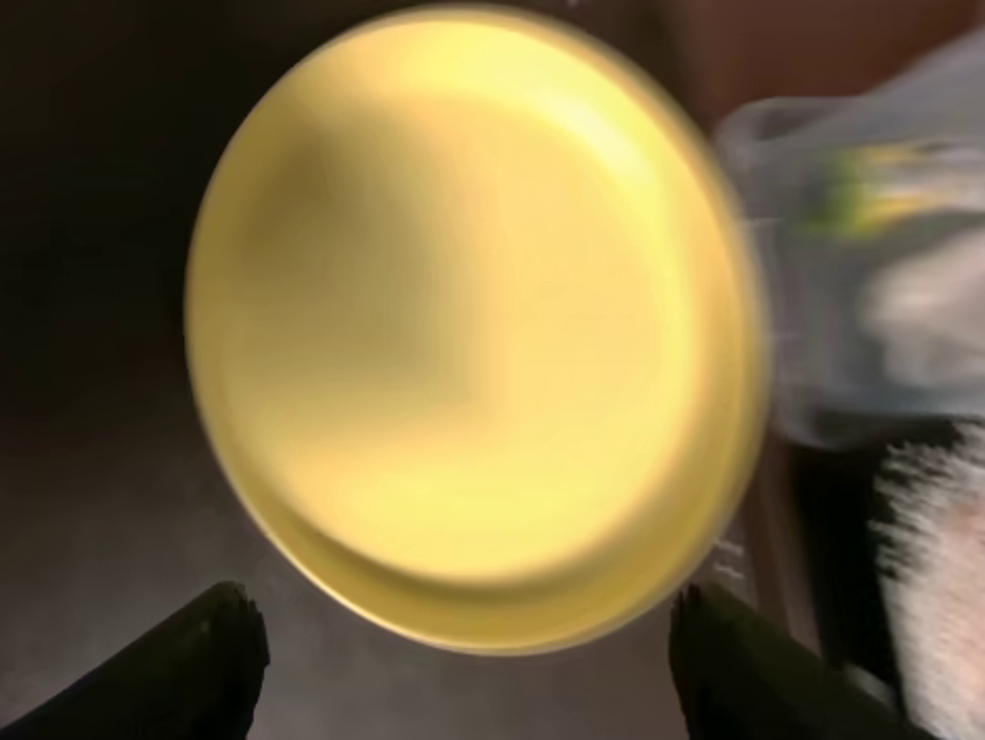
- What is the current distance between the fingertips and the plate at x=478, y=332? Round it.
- 13 centimetres
